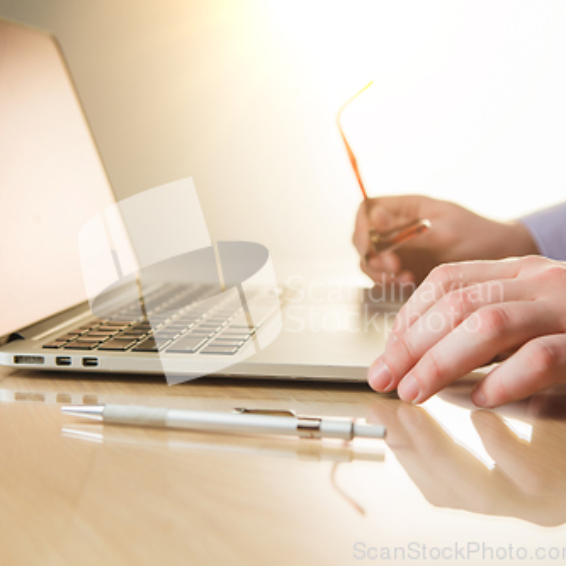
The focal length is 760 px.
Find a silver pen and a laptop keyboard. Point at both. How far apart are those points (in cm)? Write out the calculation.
Silver pen: pixel (225, 422), depth ≈ 29.4 cm
Laptop keyboard: pixel (167, 325), depth ≈ 38.6 cm
Offset in the image plane ≈ 4.9 cm
Depth offset = 38.6 - 29.4 = 9.2 cm
Total distance = sqrt(offset in the image plane^2 + depth offset^2) = sqrt(4.9^2 + 9.2^2) = 10.4 cm
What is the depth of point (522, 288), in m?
0.332
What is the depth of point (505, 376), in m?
0.307
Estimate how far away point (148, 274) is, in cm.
54.0
